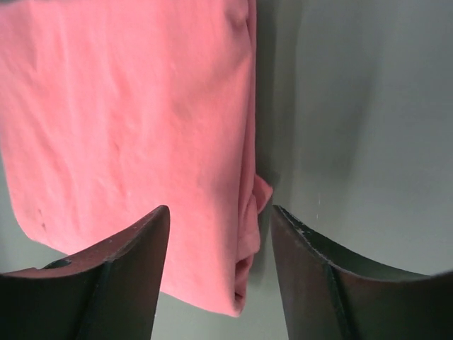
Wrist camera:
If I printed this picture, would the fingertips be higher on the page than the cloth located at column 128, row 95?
No
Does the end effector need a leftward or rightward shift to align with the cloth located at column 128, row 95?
Left
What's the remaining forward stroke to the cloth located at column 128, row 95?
3.1 inches
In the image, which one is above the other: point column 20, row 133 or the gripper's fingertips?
Point column 20, row 133
